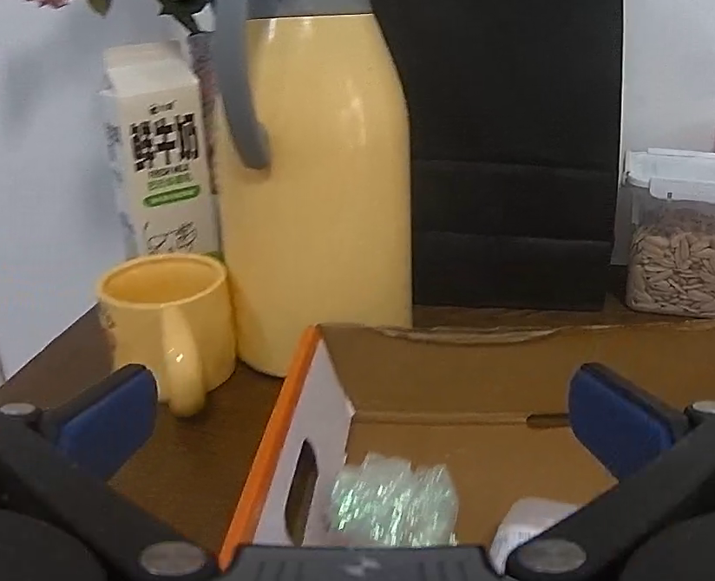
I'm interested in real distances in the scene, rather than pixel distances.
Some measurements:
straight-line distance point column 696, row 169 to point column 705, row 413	47.4 cm
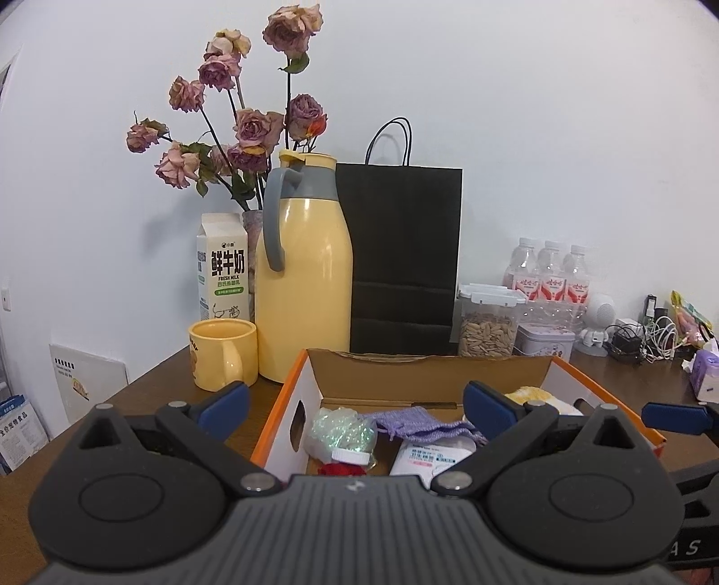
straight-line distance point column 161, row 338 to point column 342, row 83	73.0 cm
